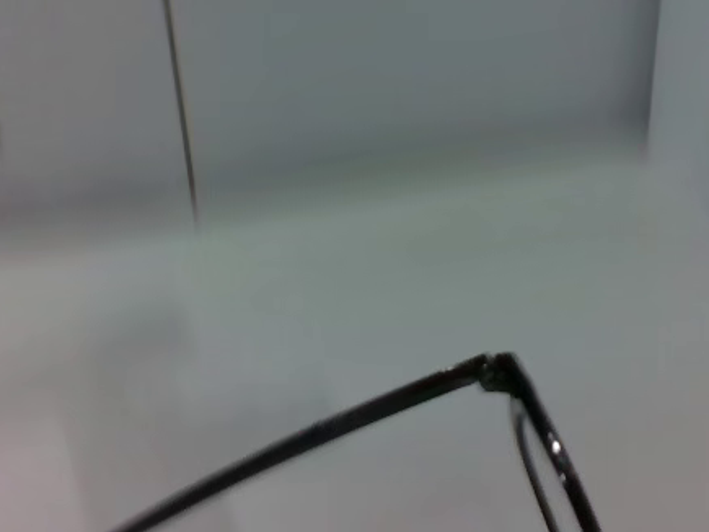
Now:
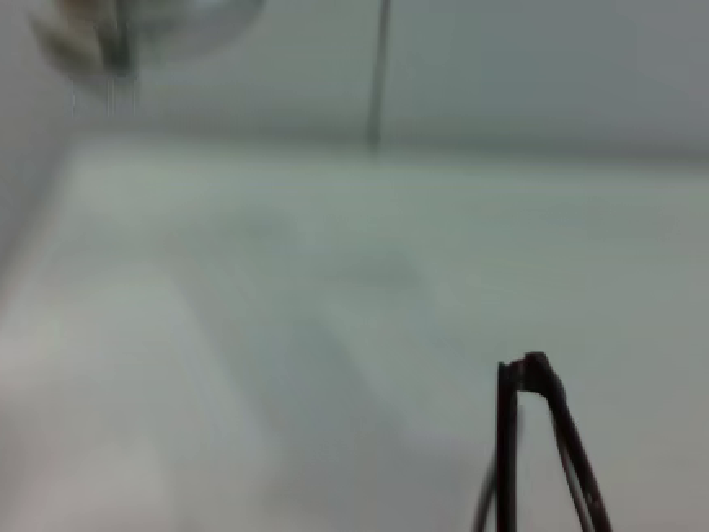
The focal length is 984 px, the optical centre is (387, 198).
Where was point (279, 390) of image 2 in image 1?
out of view
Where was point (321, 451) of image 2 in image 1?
out of view
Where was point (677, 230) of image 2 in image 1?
[528, 309]
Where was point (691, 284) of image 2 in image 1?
[548, 363]
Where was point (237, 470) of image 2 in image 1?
out of view
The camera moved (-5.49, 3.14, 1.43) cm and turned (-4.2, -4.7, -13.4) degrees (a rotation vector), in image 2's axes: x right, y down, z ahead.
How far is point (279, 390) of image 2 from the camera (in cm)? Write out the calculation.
Match in image 1: out of view, so can't triangulate
Depth ≈ 45.3 cm
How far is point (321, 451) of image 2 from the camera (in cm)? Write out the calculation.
Match in image 1: out of view, so can't triangulate
Depth ≈ 42.3 cm
